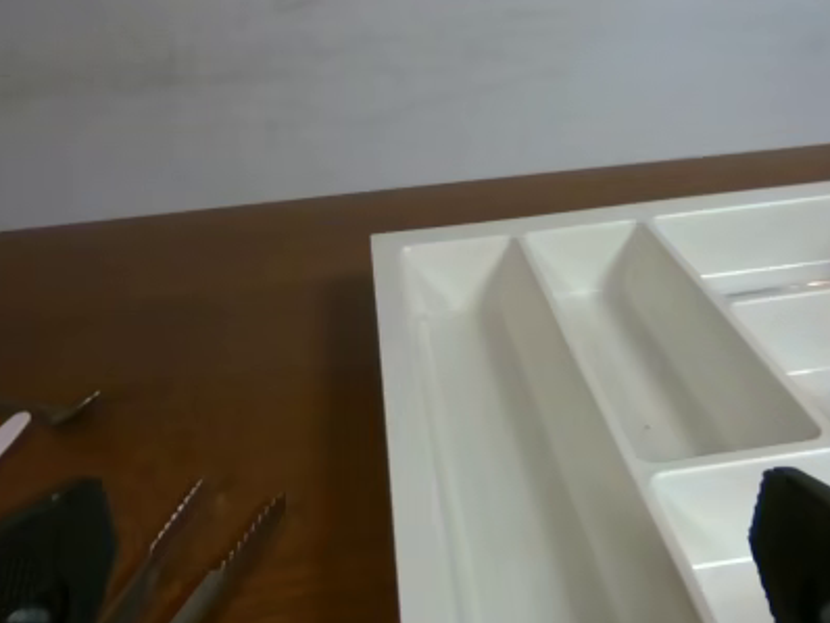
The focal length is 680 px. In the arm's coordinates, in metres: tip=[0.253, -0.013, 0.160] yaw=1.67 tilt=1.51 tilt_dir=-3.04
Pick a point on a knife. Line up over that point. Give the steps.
Knife: at (230, 576)
Spot straight below the gripper: below the image
Offset right in the image: about -0.098 m
Offset up in the image: about 0.117 m
Image right, in the arm's axes = (cos(yaw), sin(yaw)) = (cos(1.67), sin(1.67)) = (-0.099, 0.995)
Image up, in the arm's axes = (-sin(yaw), cos(yaw)) = (-0.995, -0.099)
Move = offset right * image right + offset up * image up = -0.098 * (-0.099, 0.995) + 0.117 * (-0.995, -0.099) = (-0.107, -0.109) m
New position = tip + move = (0.253, -0.013) + (-0.107, -0.109) = (0.146, -0.122) m
Distance to move = sqrt((-0.107)^2 + (-0.109)^2) = 0.153 m
Lined up before moving (within 0.02 m)? 0.153 >= 0.02, so no
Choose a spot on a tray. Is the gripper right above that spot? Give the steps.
Tray: at (549, 340)
Spot straight below the gripper: below the image
Offset right in the image: about 0.051 m
Offset up in the image: about 0.226 m
Image right, in the arm's axes = (cos(yaw), sin(yaw)) = (cos(1.67), sin(1.67)) = (-0.099, 0.995)
Image up, in the arm's axes = (-sin(yaw), cos(yaw)) = (-0.995, -0.099)
Move = offset right * image right + offset up * image up = 0.051 * (-0.099, 0.995) + 0.226 * (-0.995, -0.099) = (-0.230, 0.028) m
New position = tip + move = (0.253, -0.013) + (-0.230, 0.028) = (0.023, 0.015) m
Distance to move = sqrt((-0.230)^2 + 0.028^2) = 0.232 m
Lined up (within 0.02 m)? 0.232 >= 0.02, so no
